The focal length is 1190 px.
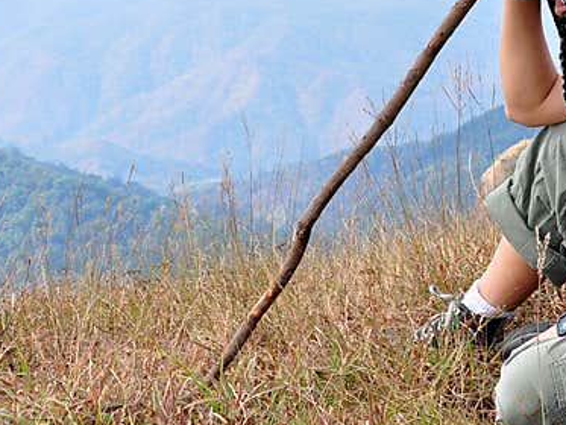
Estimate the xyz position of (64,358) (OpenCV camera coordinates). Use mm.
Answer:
(-688, 462, 3907)

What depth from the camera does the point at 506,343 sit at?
127 inches

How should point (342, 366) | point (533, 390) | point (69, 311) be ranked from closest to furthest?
point (533, 390) < point (342, 366) < point (69, 311)

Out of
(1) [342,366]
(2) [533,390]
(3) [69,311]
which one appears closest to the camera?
(2) [533,390]

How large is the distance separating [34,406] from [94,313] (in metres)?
1.01

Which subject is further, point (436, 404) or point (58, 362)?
point (58, 362)

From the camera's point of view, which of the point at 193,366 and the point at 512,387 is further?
the point at 193,366

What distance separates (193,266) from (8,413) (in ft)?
4.83

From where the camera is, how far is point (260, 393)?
3.34 metres

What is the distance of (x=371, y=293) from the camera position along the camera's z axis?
12.8 ft

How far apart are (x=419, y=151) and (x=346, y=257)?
0.91 meters

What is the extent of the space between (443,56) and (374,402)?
2578mm

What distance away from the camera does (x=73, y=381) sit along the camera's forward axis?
344cm

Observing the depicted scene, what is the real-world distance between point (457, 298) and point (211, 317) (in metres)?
0.91

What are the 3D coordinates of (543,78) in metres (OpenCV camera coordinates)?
(0.73, -0.37, 3.26)

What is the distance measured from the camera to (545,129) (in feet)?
10.7

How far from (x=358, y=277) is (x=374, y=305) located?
0.29 meters

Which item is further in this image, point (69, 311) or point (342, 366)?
point (69, 311)

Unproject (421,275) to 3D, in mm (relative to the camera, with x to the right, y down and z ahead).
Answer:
(458, 209, 3934)

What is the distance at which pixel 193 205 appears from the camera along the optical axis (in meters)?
5.04

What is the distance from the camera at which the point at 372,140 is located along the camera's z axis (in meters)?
3.13

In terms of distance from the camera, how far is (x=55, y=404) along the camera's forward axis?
10.8ft

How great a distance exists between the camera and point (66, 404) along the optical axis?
3.26m
